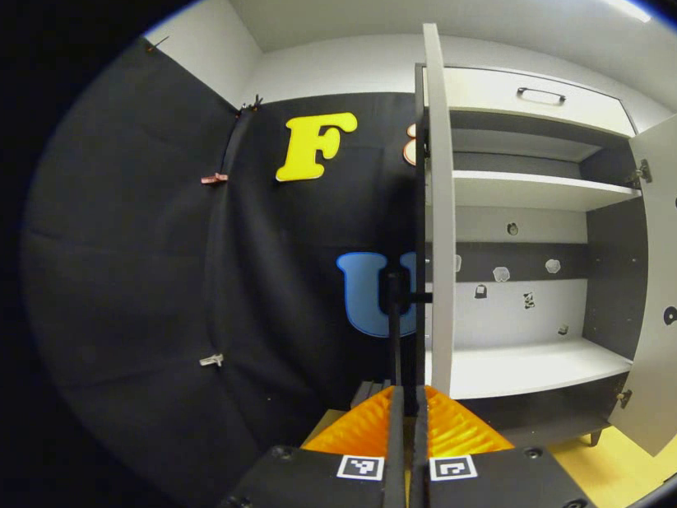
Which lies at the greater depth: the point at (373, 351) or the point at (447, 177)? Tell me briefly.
The more distant is the point at (373, 351).
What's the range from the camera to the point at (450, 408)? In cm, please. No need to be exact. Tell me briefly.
That's 9 centimeters.
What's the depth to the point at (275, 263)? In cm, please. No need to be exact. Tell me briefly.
Roughly 79 centimeters.
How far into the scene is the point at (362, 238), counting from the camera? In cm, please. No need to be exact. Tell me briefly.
74 centimeters or so.
